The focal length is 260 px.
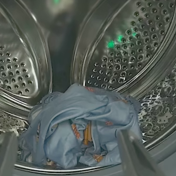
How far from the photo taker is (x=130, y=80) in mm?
479

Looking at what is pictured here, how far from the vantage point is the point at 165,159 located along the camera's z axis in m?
0.247

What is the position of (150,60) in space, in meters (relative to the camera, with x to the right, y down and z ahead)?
(0.108, -0.049, 0.465)

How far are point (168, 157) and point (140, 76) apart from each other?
0.249m

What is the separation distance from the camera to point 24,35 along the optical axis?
0.419 metres

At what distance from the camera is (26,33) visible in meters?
0.416

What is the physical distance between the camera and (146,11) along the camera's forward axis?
42.0 centimetres

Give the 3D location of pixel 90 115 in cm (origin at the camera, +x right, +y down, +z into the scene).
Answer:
(0.2, 2.7, 26.2)

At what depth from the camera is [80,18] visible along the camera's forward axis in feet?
1.366

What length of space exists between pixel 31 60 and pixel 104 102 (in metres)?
0.225

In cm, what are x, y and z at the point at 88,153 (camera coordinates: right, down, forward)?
(0.1, 7.5, 29.6)

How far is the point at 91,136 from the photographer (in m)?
0.287

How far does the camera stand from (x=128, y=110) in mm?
266

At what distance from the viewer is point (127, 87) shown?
1.588 feet
